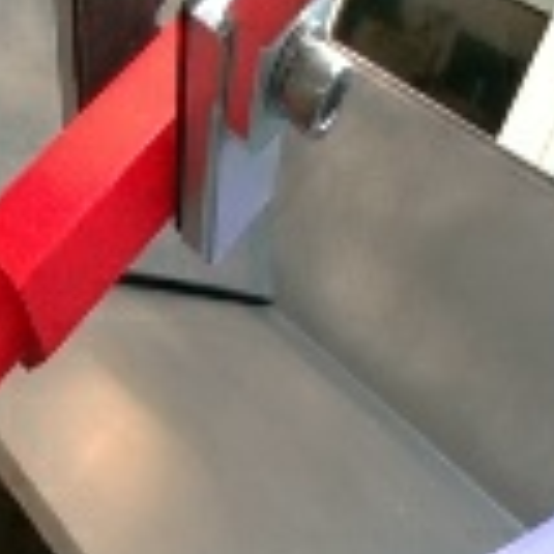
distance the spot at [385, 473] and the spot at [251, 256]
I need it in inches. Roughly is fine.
About 7 inches

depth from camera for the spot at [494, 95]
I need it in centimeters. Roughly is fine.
About 265 centimeters

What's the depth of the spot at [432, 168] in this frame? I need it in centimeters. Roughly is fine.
About 58 centimeters

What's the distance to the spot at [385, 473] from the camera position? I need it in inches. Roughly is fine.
About 18 inches

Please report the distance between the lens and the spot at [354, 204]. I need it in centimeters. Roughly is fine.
About 59 centimeters

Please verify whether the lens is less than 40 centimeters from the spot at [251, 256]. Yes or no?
No

